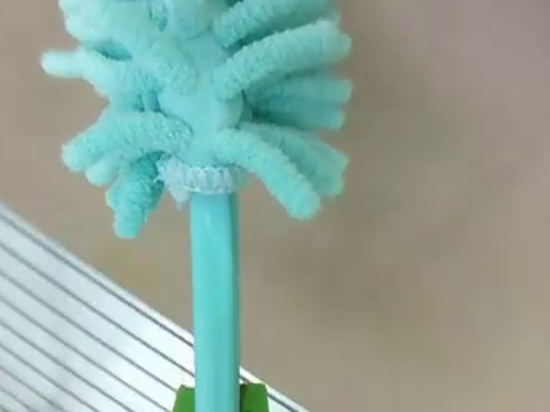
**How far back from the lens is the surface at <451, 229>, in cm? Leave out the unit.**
33.3

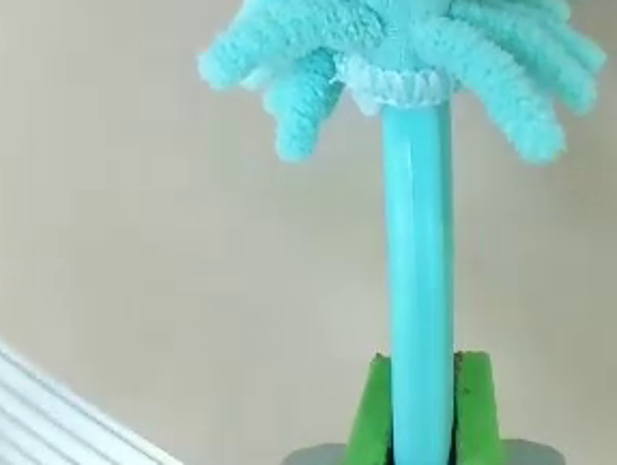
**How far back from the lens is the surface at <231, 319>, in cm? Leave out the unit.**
32.2

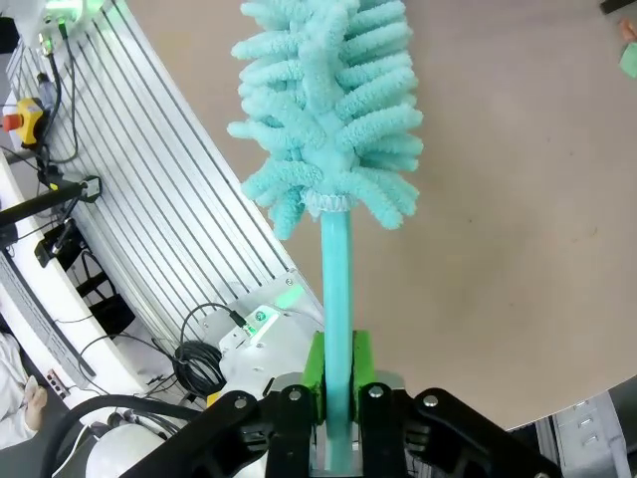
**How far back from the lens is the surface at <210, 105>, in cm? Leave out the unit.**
33.3

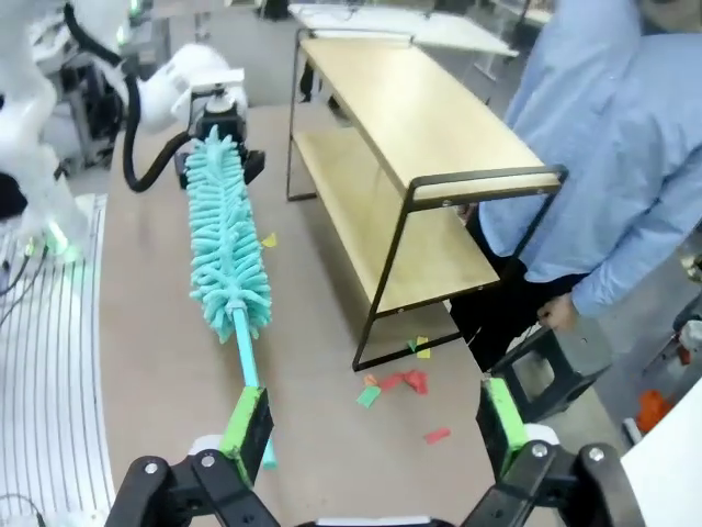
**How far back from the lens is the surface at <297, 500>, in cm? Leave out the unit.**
46.6

